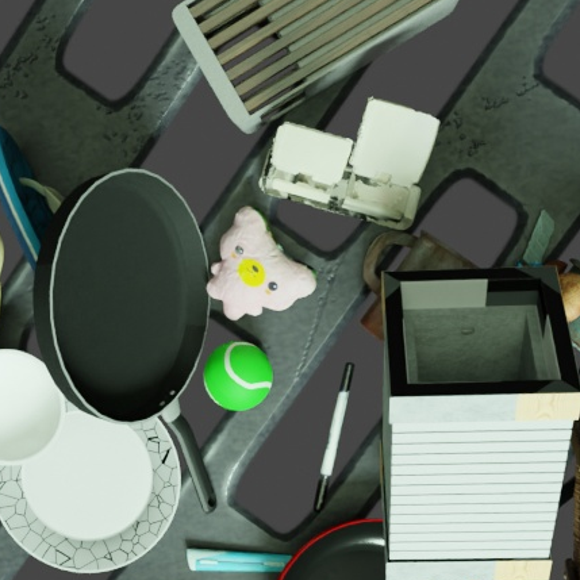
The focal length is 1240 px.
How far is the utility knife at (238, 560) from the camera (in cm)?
122.1
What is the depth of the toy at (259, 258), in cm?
116.8
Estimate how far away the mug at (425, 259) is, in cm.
114.4
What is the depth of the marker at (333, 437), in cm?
120.1
